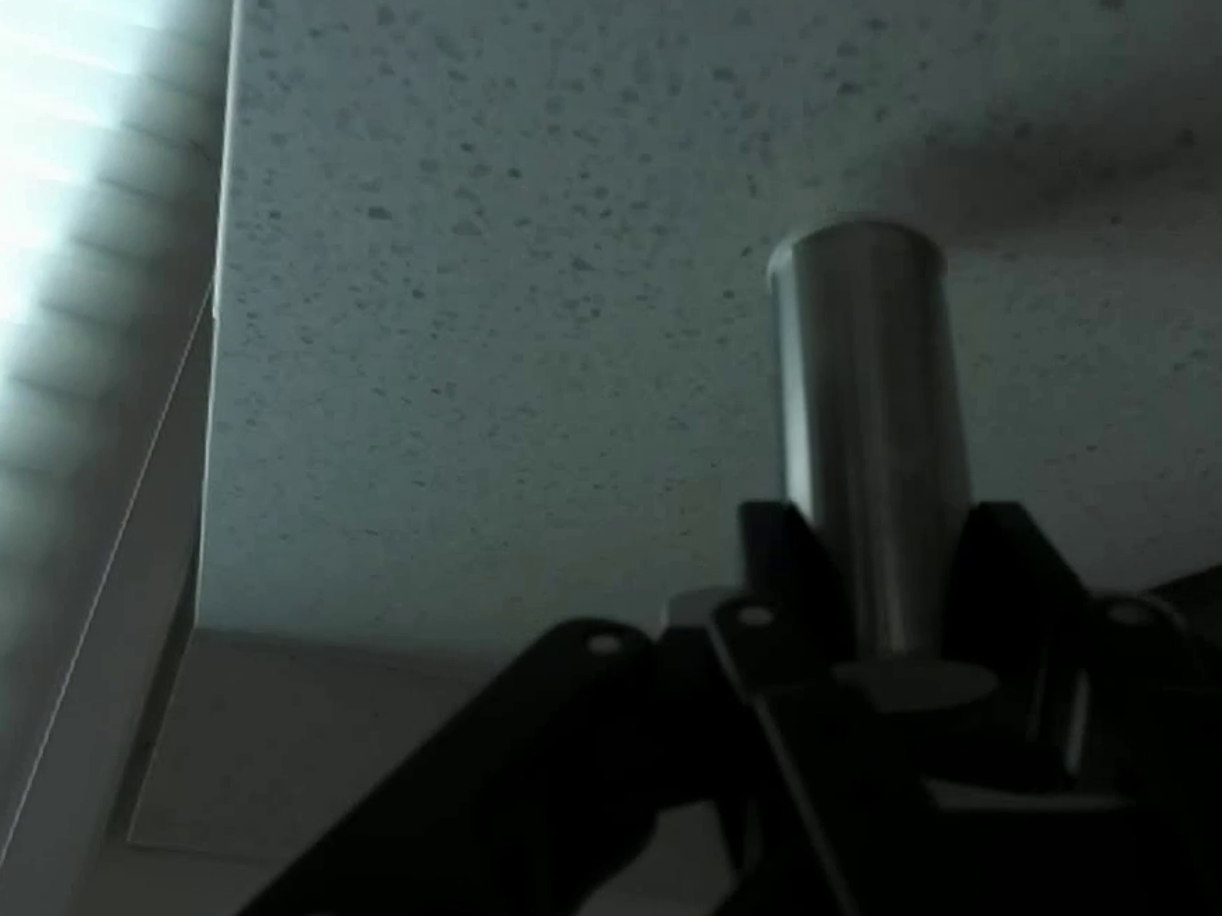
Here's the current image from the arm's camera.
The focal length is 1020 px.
Operator: Determine whether the small plain metal cylinder is narrower than 1 cm. Answer yes or no.
Robot: No.
Operator: How far from the camera would you say the small plain metal cylinder is? Reply in plain English.
Robot: The distance between the camera and the small plain metal cylinder comes out to 16.8 cm.
